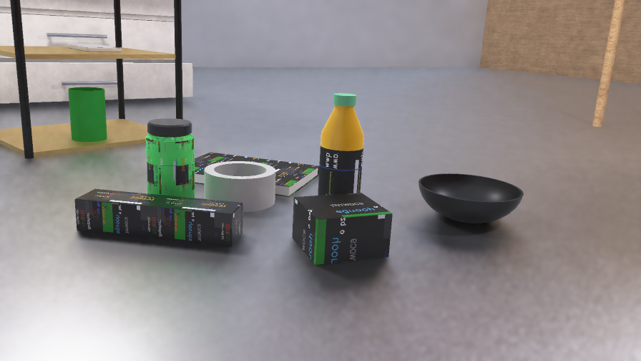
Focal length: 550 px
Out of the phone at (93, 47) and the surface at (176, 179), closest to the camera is the surface at (176, 179).
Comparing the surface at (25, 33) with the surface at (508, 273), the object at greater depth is the surface at (25, 33).
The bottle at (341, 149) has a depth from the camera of 71.2 centimetres.
